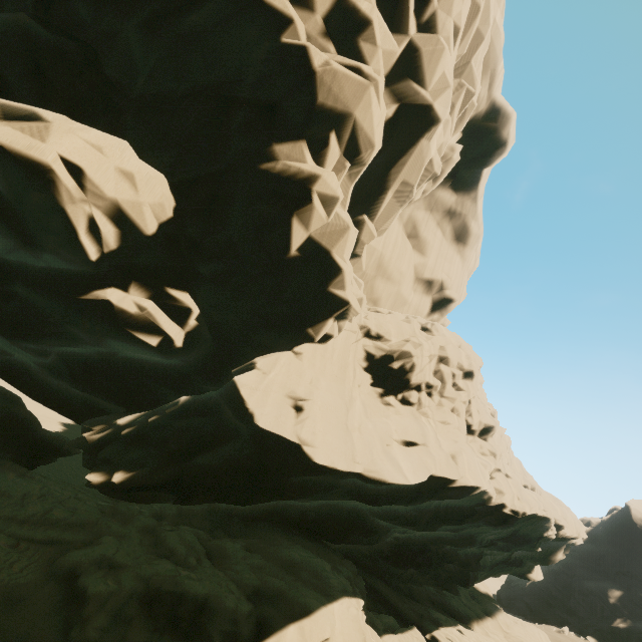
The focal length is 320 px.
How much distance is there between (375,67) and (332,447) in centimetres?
1365

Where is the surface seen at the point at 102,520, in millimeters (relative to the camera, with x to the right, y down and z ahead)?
(-7939, 7245, 11680)

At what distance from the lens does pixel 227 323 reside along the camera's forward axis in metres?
13.5

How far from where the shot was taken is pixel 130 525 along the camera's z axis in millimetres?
12047

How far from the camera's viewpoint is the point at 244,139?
36.2ft

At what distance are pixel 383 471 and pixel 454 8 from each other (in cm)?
1862

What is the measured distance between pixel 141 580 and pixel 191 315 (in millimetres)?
7924

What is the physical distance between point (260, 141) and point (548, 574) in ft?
251

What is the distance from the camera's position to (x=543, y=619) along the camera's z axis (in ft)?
153

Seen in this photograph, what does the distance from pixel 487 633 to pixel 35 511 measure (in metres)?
27.9

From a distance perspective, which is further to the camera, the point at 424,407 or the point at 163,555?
the point at 424,407

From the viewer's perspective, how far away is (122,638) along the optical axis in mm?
7617

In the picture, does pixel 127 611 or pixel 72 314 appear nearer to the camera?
pixel 127 611

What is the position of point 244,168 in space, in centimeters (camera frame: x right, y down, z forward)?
(-268, -534, 1121)

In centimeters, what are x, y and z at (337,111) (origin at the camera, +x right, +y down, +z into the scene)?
(59, -751, 1153)

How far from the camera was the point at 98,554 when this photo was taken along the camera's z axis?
9.50 m

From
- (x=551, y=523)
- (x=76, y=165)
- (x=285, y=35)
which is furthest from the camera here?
(x=551, y=523)

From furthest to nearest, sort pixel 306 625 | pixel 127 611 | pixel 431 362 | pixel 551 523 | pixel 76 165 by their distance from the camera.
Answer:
pixel 551 523, pixel 431 362, pixel 306 625, pixel 127 611, pixel 76 165

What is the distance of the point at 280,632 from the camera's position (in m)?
9.29

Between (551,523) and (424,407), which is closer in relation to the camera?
(424,407)

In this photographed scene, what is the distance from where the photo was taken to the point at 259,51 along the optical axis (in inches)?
428

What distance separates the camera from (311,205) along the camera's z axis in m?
11.4

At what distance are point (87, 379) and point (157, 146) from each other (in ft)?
30.3
